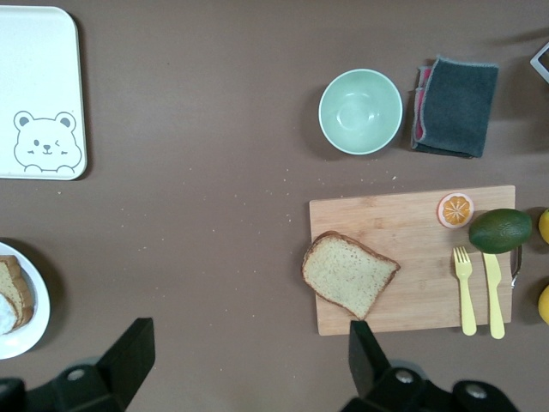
Horizontal direction the cutting board @ (397, 225) must be moved in the image to align with the gripper: left.
Compared with the jaws, the bread slice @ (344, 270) is further to the right in the image.
